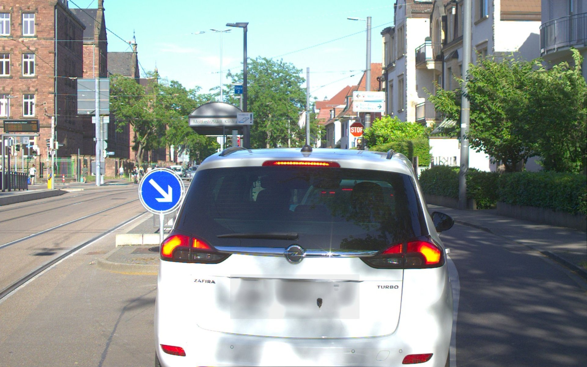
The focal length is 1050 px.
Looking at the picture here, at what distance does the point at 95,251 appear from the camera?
1834 centimetres

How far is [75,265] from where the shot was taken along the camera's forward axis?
51.6ft

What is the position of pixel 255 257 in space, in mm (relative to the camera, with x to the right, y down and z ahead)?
(-203, 433, 5842)

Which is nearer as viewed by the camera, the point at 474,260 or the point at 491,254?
the point at 474,260

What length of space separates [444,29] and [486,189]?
110 feet

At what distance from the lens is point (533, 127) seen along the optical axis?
99.9 ft

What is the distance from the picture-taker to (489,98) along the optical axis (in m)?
34.4

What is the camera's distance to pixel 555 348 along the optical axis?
364 inches

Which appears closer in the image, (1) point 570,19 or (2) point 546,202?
(2) point 546,202

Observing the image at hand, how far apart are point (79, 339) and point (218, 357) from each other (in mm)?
3641

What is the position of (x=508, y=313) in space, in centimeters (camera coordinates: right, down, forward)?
(236, 145, 1137)

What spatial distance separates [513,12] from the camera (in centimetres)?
4943

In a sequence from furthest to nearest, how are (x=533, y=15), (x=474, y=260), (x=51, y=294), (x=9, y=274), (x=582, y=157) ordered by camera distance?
(x=533, y=15) → (x=582, y=157) → (x=474, y=260) → (x=9, y=274) → (x=51, y=294)

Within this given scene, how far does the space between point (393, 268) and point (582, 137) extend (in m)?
24.0

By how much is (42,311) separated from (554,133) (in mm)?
20447

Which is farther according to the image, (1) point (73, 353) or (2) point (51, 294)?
(2) point (51, 294)

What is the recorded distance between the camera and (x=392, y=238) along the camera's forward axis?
5810 millimetres

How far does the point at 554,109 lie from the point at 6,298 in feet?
65.0

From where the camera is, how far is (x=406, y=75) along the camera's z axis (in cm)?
7106

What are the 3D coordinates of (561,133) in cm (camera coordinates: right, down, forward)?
(726, -123, 2817)

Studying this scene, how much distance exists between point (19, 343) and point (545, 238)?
51.2ft

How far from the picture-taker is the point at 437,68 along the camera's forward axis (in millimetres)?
66878

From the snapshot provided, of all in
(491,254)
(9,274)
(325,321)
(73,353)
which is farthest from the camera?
(491,254)
